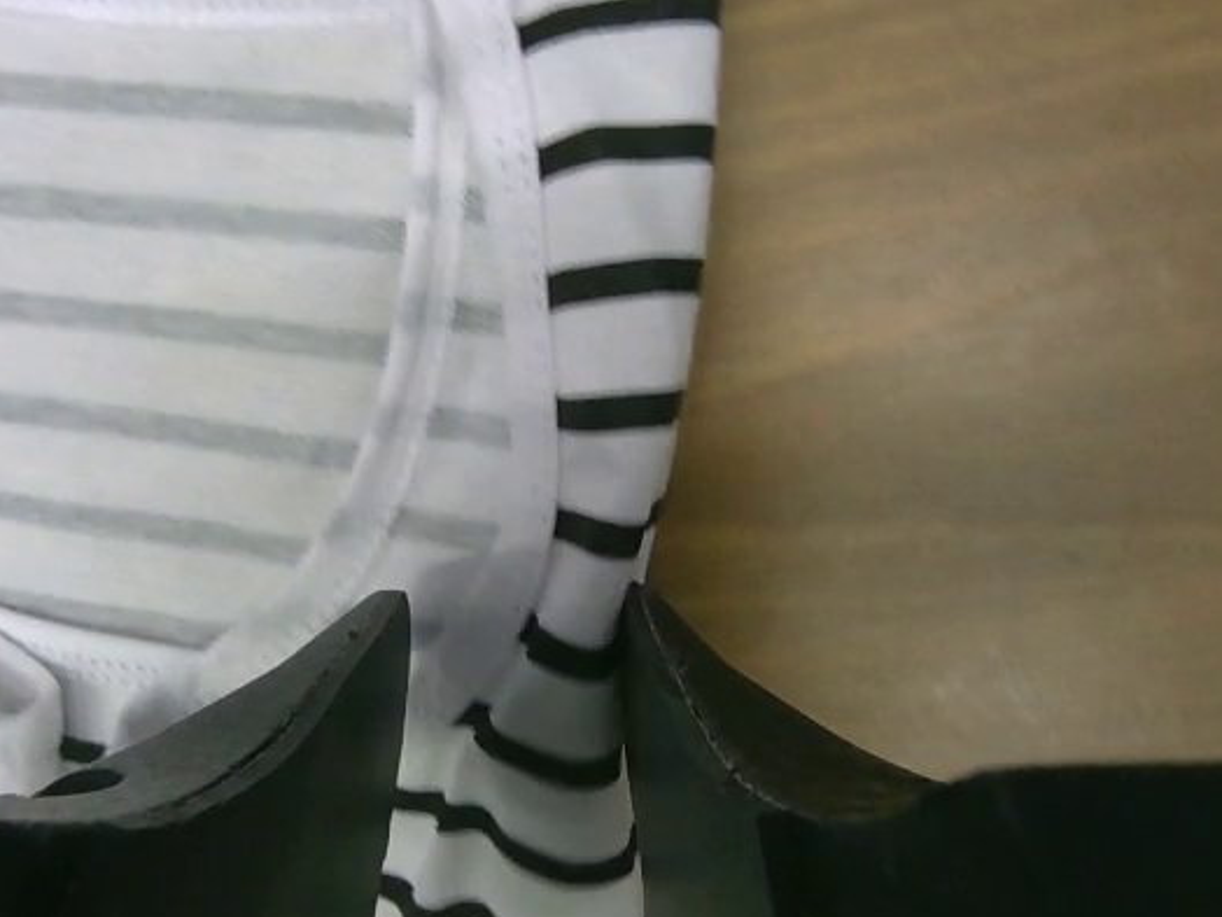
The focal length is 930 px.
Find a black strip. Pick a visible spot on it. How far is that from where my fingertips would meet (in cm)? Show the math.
Where the fingertips would meet: pixel (510, 609), depth ≈ 14.9 cm
Black strip: pixel (696, 3), depth ≈ 13.2 cm
Forward = object depth − fingertip depth = 13.2 − 14.9 = -1.7 cm
Right of the fingertips ≈ 2.7 cm
Down from the fingertips ≈ -8.9 cm
Distance = √(forward² + right² + down²) = √((-1.7)² + 2.7² + (-8.9)²) = 9.5 cm
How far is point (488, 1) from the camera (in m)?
0.137
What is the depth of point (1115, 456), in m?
0.139
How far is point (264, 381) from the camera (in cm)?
15.7
